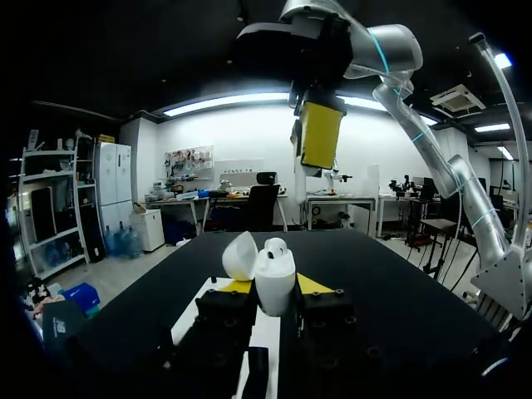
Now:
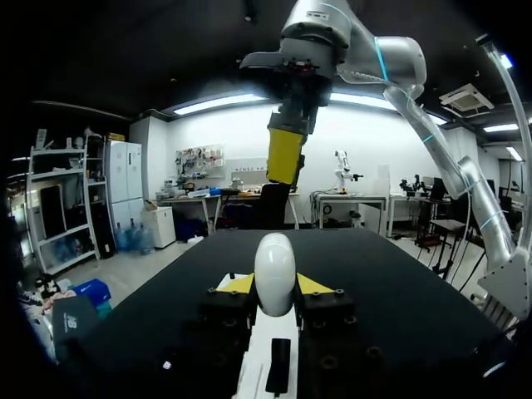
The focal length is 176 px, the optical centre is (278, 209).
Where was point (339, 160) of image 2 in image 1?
hidden
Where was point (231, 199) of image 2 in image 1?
[219, 201]
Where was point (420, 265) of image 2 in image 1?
[410, 265]
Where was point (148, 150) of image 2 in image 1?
[137, 152]
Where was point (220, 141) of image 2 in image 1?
[209, 143]
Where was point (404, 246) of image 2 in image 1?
[394, 246]
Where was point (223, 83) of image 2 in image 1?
[214, 84]
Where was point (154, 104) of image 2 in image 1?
[144, 105]
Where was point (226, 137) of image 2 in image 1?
[215, 139]
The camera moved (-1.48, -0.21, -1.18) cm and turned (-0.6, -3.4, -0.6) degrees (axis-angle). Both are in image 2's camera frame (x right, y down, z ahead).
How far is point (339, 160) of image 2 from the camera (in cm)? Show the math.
Same point in image 1: hidden, so can't triangulate
Depth ≈ 265.9 cm
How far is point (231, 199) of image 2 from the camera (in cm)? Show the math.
Same point in image 1: (219, 201)
Lens distortion: small
Corrected for the turn = (219, 201) rotated by (0.6, 3.4, 0.6) degrees = (230, 199)
Parallax in x = 230 - 231 = -1 px, too small to triangulate
Depth ≈ 270.3 cm
